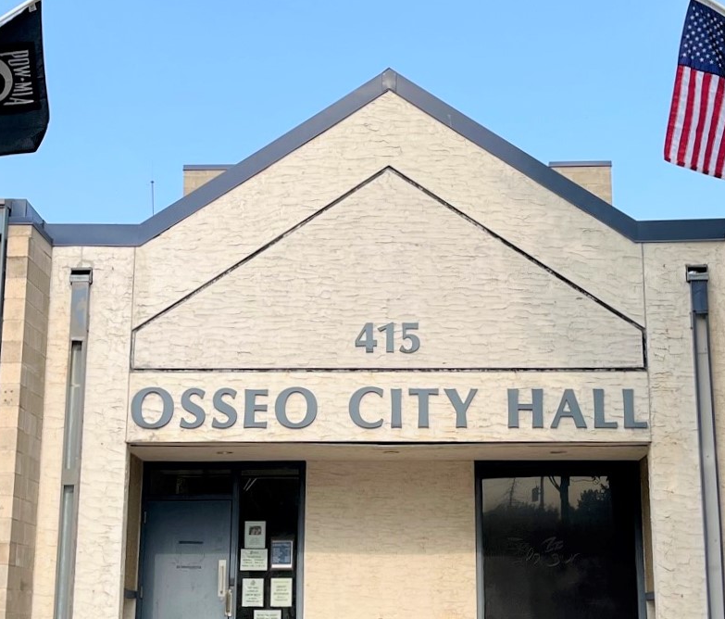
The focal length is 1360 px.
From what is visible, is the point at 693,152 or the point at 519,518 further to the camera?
the point at 519,518

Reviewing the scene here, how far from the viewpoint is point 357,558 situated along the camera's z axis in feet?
51.6

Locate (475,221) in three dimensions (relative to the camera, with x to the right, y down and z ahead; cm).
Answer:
(125, -96, 1496)

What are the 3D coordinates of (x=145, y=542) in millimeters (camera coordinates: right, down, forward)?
(-2483, 2669, 15722)

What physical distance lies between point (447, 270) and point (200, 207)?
112 inches

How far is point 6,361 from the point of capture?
1398cm

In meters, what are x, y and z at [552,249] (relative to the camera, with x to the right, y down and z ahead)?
(2.07, -0.65, 14.83)

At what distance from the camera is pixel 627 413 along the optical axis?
567 inches

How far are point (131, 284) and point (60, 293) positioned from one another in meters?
0.78

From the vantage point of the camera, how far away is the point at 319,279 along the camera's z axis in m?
14.8

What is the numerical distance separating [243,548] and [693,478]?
5.16 meters

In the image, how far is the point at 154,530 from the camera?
15780 millimetres

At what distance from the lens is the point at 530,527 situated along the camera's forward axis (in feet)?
51.4

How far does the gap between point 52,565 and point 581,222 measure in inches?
265

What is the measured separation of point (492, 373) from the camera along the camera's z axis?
14523 mm

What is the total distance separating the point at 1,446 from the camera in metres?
13.7

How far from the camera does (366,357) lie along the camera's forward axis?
14.6 metres

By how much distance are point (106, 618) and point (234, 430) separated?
2.32 meters

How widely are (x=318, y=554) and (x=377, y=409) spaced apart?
2255 mm
